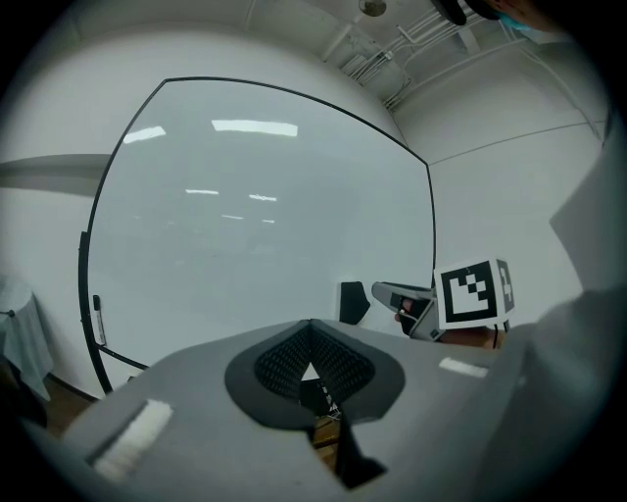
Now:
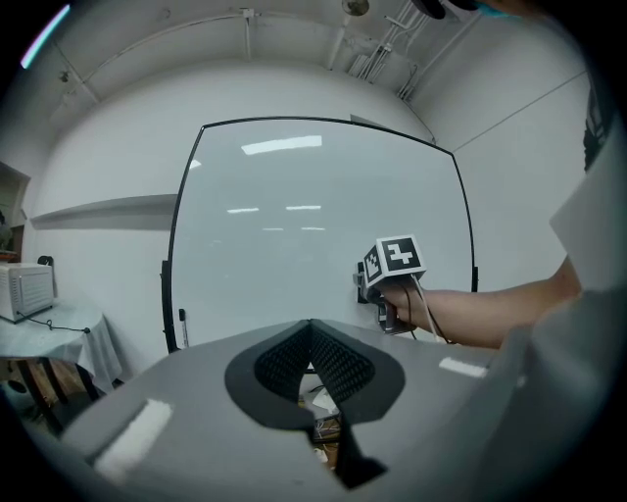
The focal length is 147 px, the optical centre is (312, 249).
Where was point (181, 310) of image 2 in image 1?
[96, 296]
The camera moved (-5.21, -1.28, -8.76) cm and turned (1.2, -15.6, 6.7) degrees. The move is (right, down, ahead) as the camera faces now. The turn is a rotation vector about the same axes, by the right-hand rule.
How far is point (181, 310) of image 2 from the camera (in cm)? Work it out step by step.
Match in image 1: (96, 296)
Lens distortion: too large to triangulate
Depth by eye: about 37.3 cm
